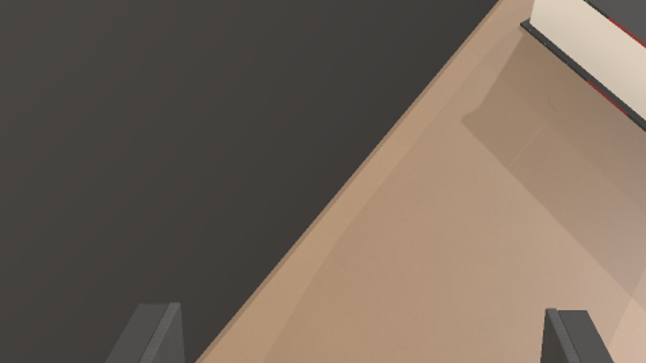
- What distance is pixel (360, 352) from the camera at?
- ~13.9 cm
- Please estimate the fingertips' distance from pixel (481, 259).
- ~4.1 cm
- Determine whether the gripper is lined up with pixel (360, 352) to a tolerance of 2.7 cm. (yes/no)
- Yes
